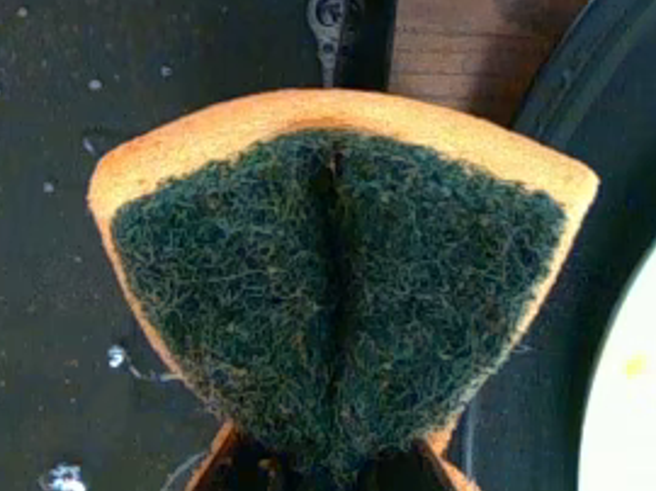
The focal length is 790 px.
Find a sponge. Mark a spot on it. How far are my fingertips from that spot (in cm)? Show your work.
Where the fingertips would meet: pixel (314, 432), depth: about 9.5 cm
Sponge: pixel (341, 224), depth: about 8.2 cm
Forward = object depth - fingertip depth = 8.2 - 9.5 = -1.3 cm
Right of the fingertips: about 0.3 cm
Down from the fingertips: about -2.6 cm
Straight-line distance = sqrt(forward^2 + right^2 + down^2) = sqrt((-1.3)^2 + 0.3^2 + (-2.6)^2) = 2.9 cm
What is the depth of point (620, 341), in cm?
19.4
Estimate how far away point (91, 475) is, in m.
0.19
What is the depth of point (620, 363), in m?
0.19
